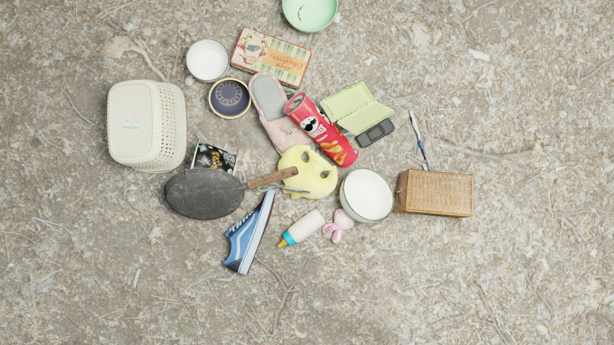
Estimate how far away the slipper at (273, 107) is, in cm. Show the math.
Edge pixels: (255, 74), (295, 145)
Actual size parallel to the image plane ≈ 21.7 cm
Size in the image = √((295 - 255)² + (145 - 74)²) = 81 px
Focal length ≈ 440 px
Distance from the camera = focal length × actual size / size in the image = 440 × 21.7 / 81 = 117.9 cm
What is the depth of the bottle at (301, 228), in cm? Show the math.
Edge pixels: (277, 246), (321, 215)
Actual size parallel to the image plane ≈ 14.8 cm
Size in the image = √((321 - 277)² + (246 - 215)²) = 54 px
Distance from the camera = focal length × actual size / size in the image = 440 × 14.8 / 54 = 120.6 cm
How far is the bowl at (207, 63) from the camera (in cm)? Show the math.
Edge pixels: (185, 60), (229, 60)
Actual size parallel to the image plane ≈ 11.8 cm
Size in the image = 229 - 185 = 44 px
Distance from the camera = focal length × actual size / size in the image = 440 × 11.8 / 44 = 118.0 cm
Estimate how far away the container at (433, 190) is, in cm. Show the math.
Edge pixels: (395, 189), (474, 197)
Actual size parallel to the image plane ≈ 21.3 cm
Size in the image = √((474 - 395)² + (197 - 189)²) = 79 px
Distance from the camera = focal length × actual size / size in the image = 440 × 21.3 / 79 = 118.6 cm
